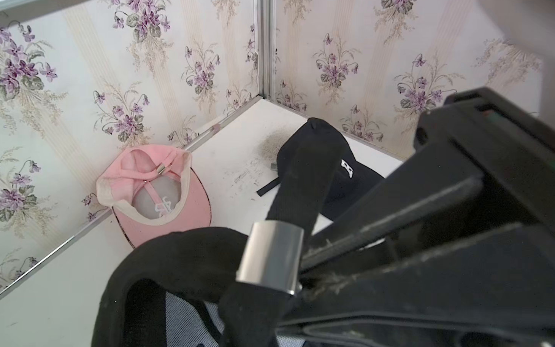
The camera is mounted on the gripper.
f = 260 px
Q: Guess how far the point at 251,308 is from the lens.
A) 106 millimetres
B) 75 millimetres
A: B
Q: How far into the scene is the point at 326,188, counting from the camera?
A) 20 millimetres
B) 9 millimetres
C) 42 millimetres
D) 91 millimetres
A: D
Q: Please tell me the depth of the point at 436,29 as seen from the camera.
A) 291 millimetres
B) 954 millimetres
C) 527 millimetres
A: C
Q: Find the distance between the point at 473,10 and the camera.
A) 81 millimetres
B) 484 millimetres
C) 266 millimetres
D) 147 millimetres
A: B
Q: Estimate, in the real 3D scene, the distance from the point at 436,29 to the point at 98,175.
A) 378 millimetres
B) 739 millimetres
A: B
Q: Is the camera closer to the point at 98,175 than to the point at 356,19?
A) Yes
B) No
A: A
